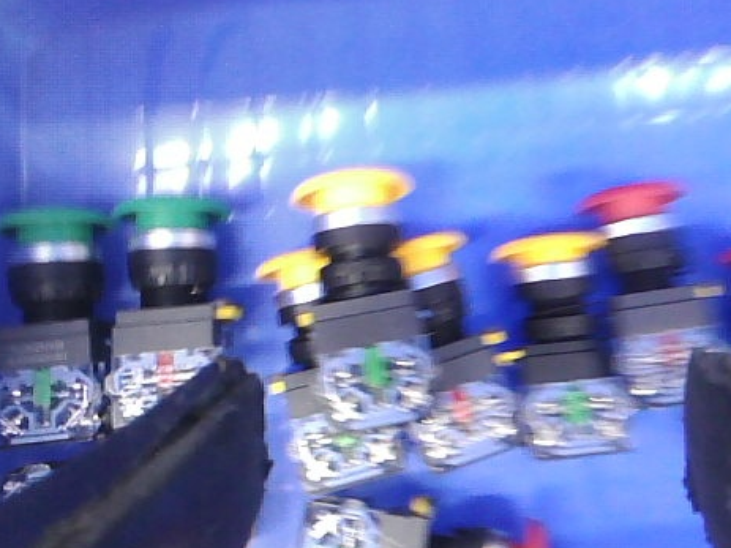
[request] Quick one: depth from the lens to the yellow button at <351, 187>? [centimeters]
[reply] 24.1 cm.
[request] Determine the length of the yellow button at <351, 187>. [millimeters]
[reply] 39 mm.
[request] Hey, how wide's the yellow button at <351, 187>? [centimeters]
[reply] 1.2 cm.
